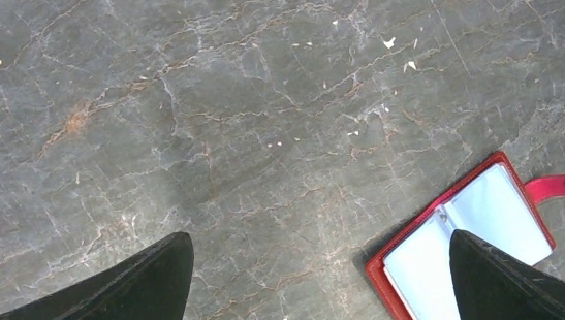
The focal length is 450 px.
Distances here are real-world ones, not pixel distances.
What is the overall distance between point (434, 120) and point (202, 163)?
18.6cm

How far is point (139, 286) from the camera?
10.7 cm

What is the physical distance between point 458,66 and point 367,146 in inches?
4.11

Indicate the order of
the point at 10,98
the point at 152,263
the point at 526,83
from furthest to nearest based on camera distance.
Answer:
the point at 526,83, the point at 10,98, the point at 152,263

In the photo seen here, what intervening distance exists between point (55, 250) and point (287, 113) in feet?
0.592

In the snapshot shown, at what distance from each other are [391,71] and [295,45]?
7.9cm

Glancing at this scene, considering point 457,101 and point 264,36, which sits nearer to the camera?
point 264,36

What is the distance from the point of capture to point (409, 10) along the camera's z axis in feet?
1.153

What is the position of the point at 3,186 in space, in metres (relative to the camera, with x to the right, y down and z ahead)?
(-0.174, 0.017, 0.295)

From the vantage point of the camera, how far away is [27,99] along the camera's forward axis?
0.979 feet

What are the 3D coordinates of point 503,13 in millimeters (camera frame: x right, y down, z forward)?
(188, -125, 369)

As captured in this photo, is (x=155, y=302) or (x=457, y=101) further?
(x=457, y=101)

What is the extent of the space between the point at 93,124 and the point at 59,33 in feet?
0.198

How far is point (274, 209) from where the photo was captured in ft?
1.081

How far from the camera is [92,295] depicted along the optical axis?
93 mm

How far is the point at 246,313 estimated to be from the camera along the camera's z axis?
0.325m

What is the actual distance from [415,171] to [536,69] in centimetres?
14.8

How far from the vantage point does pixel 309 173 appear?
1.099 feet

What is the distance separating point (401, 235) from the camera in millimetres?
343

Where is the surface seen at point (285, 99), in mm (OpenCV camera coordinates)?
(3, -44, 332)

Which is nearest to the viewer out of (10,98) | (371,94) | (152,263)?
(152,263)

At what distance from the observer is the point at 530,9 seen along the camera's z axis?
1.229 ft

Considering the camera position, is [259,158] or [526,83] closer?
[259,158]
